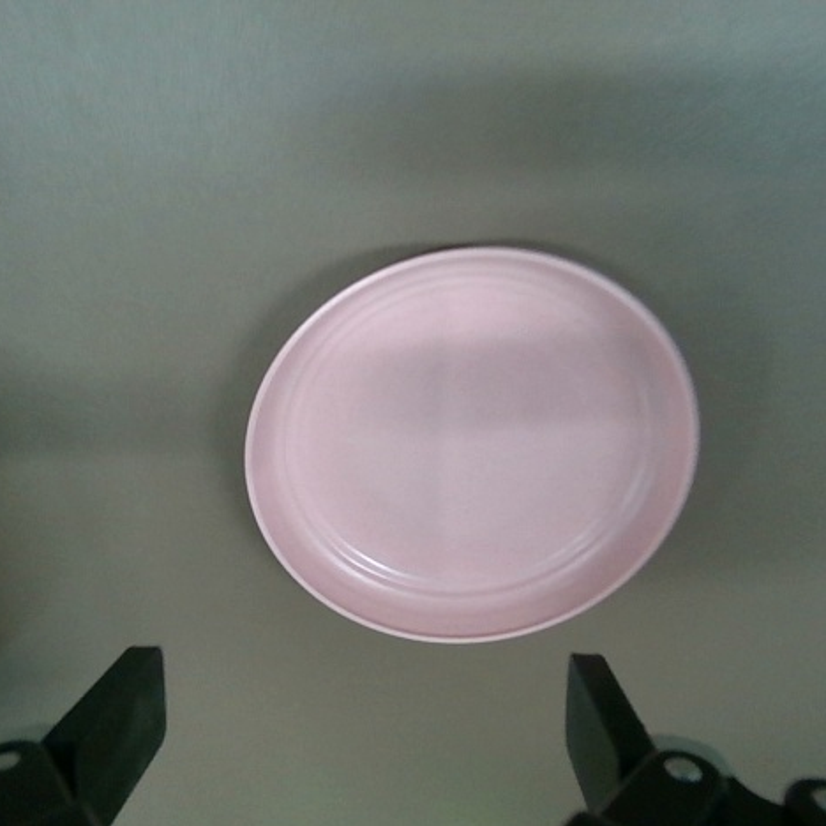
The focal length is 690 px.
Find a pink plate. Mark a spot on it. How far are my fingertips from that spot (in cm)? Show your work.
Where the fingertips would meet: at (366, 689), depth ≈ 16.4 cm
Pink plate: at (472, 433), depth ≈ 31.6 cm
Forward = object depth - fingertip depth = 31.6 - 16.4 = 15.2 cm
Right of the fingertips ≈ 3.9 cm
Down from the fingertips ≈ -6.1 cm
Distance = sqrt(forward^2 + right^2 + down^2) = sqrt(15.2^2 + 3.9^2 + (-6.1)^2) = 16.8 cm
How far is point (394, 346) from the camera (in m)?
0.295
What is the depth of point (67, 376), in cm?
29.6
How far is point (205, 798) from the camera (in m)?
0.426
